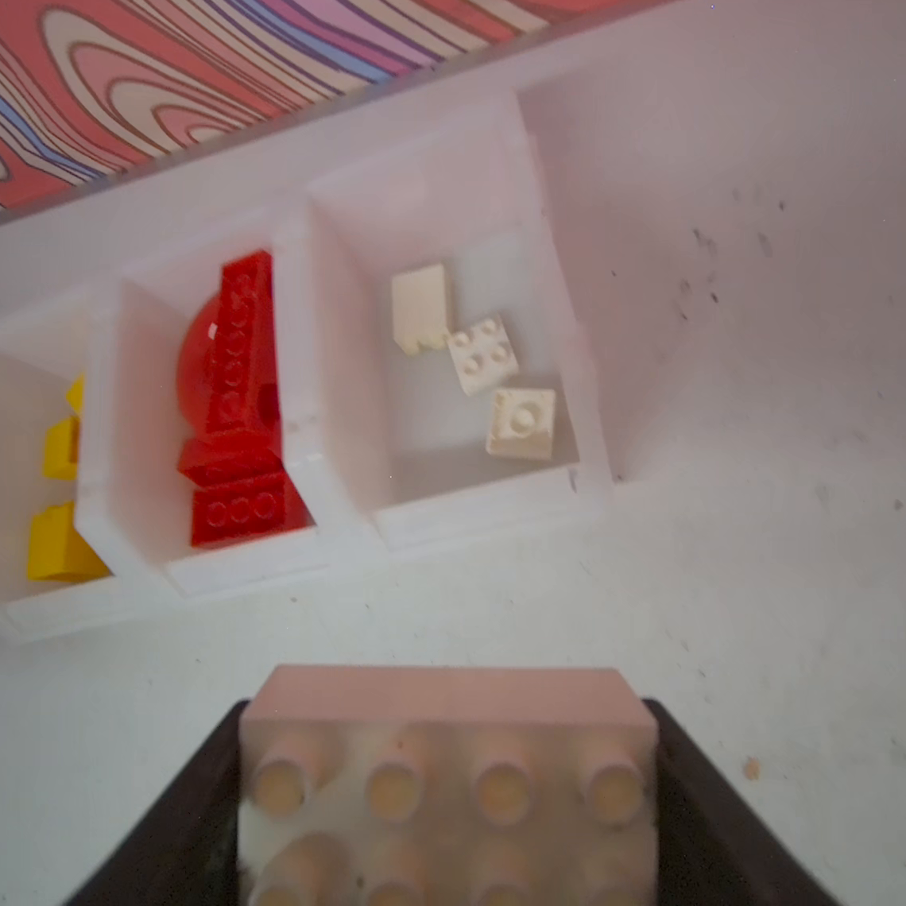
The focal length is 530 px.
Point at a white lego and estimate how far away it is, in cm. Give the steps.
Position in the image: (420, 288)
Edge pixels: (417, 269), (424, 347)
Apparent size = √((424 − 417)² + (347 − 269)²) = 78 px
Actual size ≈ 4.3 cm
Depth = focal length × actual size ÷ apparent size = 530 × 4.3 ÷ 78 = 29.2 cm
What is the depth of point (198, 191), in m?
0.423
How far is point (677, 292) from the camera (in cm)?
27.2
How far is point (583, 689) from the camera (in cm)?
8.9
